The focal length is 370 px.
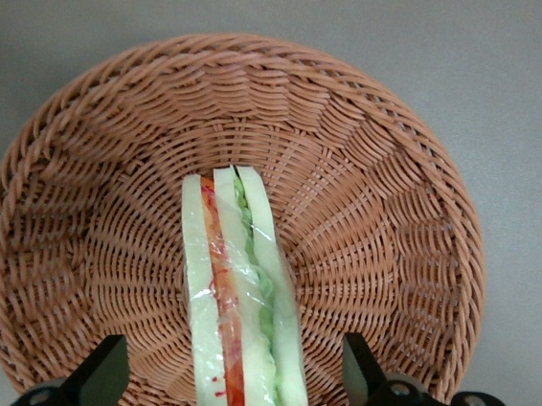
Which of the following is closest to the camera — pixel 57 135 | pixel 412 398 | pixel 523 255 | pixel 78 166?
pixel 412 398

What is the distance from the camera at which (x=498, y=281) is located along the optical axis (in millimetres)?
256

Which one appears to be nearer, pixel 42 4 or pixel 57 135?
pixel 57 135

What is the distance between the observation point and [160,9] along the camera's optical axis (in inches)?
9.26

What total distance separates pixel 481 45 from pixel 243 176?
167 mm

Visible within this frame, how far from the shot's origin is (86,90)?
0.195 meters

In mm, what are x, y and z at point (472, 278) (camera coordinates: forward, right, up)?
(204, 114, -42)

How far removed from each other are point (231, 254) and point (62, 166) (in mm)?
115

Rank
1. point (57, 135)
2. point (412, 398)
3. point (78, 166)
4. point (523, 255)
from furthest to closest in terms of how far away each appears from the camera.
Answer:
point (523, 255)
point (78, 166)
point (57, 135)
point (412, 398)

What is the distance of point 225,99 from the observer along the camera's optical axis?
21.8 cm

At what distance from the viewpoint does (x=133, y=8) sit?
236 millimetres

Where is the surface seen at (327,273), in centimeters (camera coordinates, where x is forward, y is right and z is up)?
(24.9, 3.9, -4.8)

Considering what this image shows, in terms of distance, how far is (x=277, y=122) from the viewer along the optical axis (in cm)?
23.3

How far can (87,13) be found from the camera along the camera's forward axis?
0.238 metres

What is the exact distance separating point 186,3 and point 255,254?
0.529ft

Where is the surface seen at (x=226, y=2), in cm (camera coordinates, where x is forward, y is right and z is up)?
(23.2, -2.7, 12.3)

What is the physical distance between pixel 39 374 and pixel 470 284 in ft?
0.880

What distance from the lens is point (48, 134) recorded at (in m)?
0.197

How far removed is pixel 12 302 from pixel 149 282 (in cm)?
7.9

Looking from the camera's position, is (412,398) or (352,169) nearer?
(412,398)

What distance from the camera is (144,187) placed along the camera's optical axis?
0.798ft

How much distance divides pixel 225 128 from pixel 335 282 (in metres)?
0.125
